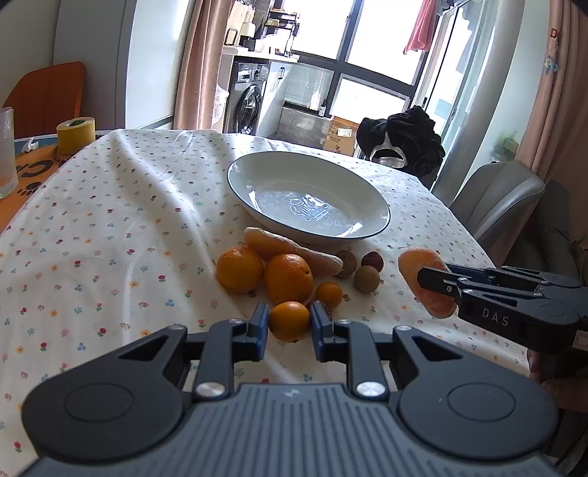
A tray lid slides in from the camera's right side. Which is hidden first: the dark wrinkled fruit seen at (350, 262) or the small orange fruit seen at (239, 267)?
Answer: the dark wrinkled fruit
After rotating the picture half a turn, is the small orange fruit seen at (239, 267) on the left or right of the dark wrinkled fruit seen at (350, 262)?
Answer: right
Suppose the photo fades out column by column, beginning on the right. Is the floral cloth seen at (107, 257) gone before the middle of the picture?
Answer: no
